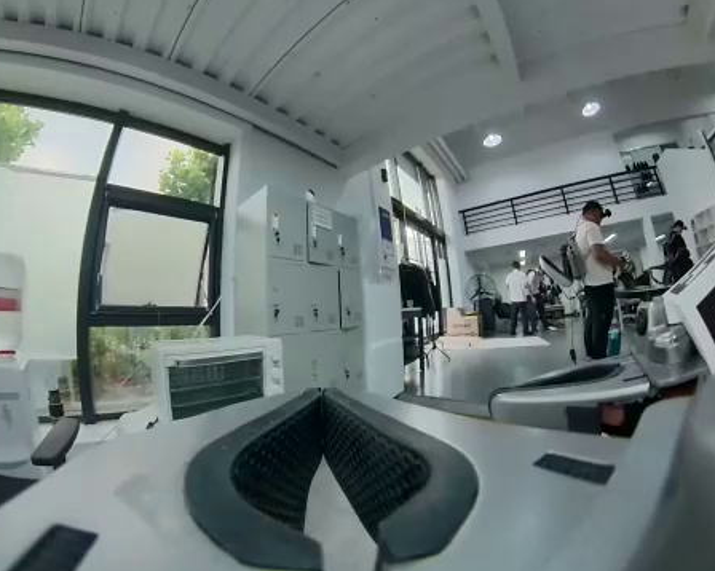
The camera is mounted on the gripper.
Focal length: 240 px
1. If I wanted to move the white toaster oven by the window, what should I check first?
That it's unplugged and cool
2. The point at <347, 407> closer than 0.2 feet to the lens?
no
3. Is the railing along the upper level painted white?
No, it's black
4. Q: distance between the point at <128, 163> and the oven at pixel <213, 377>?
5.8 feet
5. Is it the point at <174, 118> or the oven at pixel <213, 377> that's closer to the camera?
the oven at pixel <213, 377>
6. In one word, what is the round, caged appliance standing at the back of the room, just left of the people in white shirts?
Fan
